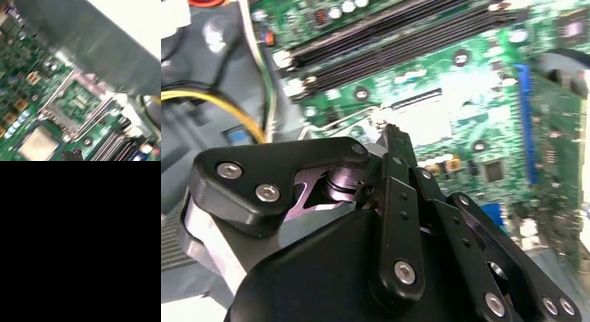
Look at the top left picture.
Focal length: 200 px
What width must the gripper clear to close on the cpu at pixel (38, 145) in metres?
About 0.038 m.
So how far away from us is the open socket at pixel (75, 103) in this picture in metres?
About 0.221 m.
